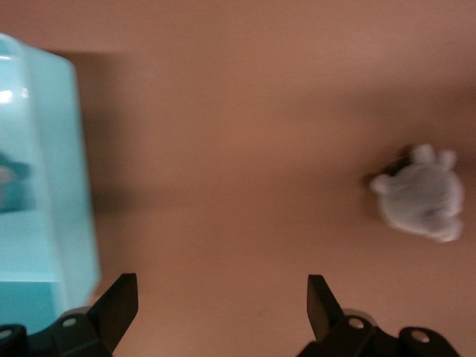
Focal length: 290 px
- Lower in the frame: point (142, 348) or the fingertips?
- Point (142, 348).
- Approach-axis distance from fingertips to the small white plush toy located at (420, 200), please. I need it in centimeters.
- 18.4 cm.
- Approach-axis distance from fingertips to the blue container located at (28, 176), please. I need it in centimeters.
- 20.7 cm.
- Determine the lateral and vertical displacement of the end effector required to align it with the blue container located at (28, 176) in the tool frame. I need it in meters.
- Left: 0.261 m, up: 0.051 m.
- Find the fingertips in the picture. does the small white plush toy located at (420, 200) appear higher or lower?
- Higher.
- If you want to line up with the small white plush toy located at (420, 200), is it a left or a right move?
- Right.
